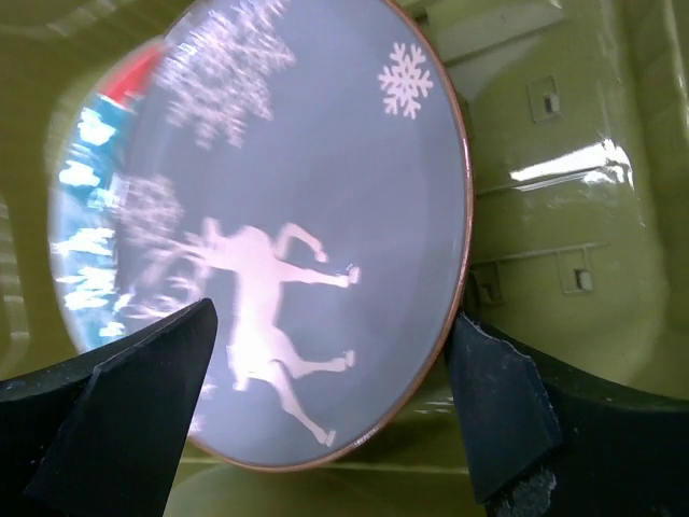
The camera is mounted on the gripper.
Distance of the deer plate at <313, 215> from camera < 4 inches?
A: No
B: Yes
Answer: A
Distance of pixel <484, 481> from camera < 2.4 inches?
A: Yes
B: No
Answer: B
Distance of pixel <627, 107> from camera < 11 inches?
A: Yes
B: No
Answer: A
Distance of pixel <496, 120> from camera < 10 inches?
A: Yes
B: No
Answer: A
Distance of pixel <267, 242> from camera < 20 inches?
A: Yes
B: No
Answer: A
